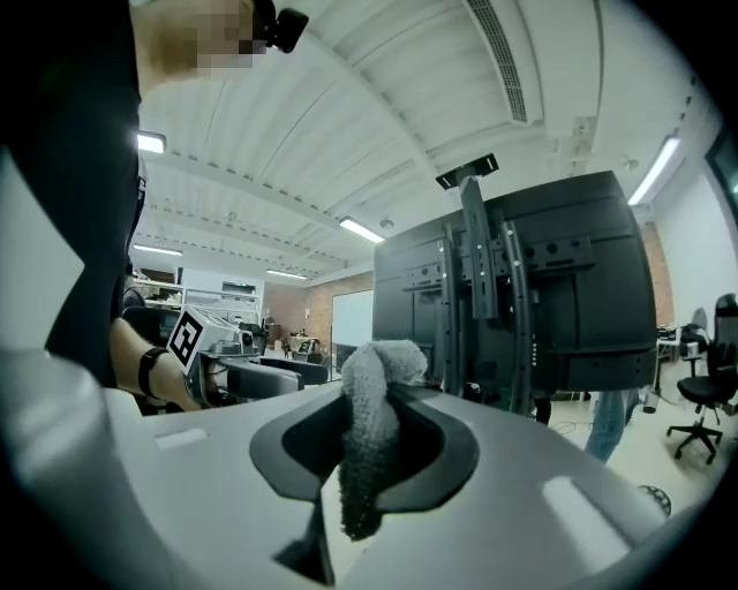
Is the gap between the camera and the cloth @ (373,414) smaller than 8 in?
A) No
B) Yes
B
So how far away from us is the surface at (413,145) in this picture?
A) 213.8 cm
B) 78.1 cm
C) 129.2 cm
C
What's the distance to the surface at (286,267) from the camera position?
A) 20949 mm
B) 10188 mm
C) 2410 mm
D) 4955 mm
D
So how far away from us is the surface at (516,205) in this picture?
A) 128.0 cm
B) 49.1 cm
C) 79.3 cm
B
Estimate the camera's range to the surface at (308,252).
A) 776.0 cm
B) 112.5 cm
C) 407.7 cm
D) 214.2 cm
C
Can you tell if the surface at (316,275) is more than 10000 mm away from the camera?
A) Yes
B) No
B
